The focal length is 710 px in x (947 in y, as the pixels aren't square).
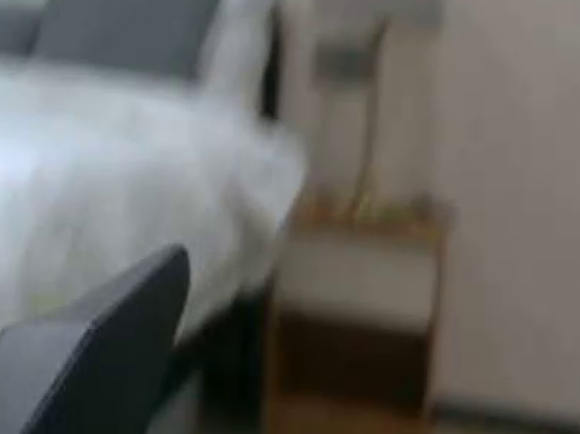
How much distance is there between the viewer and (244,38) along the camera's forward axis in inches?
72.47

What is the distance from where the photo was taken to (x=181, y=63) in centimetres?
169.5

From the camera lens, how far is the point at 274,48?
1969mm

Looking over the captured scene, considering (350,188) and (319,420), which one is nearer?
(319,420)

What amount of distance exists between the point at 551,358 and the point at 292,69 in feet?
3.06

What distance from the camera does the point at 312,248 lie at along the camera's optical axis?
1.66m

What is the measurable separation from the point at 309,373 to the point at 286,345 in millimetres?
108

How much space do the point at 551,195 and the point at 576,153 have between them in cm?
10.8

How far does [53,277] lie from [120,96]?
2.160ft

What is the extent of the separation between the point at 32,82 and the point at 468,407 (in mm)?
1241

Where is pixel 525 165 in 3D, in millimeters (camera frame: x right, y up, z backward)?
(637, 106, -1867)

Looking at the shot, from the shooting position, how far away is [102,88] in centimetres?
147.2

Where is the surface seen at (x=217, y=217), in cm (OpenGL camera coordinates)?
(-12.4, -0.2, -134.8)

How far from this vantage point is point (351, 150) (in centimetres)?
197.4

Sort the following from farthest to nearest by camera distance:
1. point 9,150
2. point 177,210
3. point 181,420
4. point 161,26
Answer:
1. point 161,26
2. point 181,420
3. point 177,210
4. point 9,150

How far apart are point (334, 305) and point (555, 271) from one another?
2.147 ft

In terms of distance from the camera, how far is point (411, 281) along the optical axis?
5.305 feet

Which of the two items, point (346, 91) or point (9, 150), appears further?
point (346, 91)

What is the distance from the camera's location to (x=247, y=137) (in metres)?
1.45

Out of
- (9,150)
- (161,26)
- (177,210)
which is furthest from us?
(161,26)

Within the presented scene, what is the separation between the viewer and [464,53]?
1.88m

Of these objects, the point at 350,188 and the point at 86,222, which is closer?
the point at 86,222

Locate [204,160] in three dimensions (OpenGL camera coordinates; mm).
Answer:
(-150, 76, -1378)
